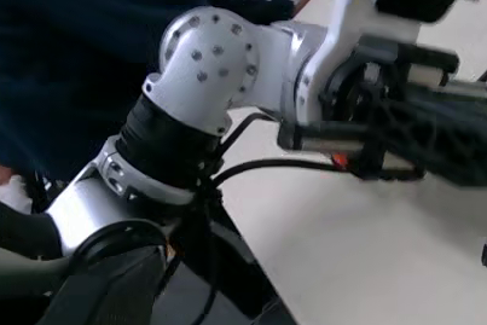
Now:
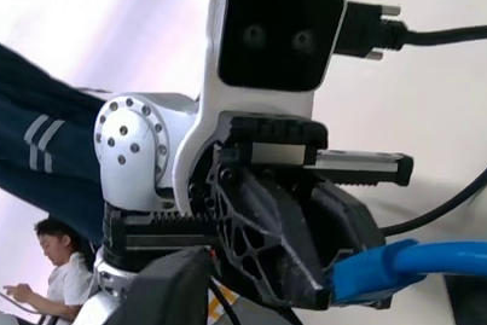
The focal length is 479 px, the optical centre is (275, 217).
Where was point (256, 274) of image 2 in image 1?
moved
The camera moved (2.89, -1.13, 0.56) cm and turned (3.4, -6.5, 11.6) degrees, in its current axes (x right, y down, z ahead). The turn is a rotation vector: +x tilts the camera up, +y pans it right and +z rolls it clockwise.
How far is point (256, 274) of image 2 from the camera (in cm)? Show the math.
Same point in image 1: it moved, so can't triangulate
Depth ≈ 13.1 cm
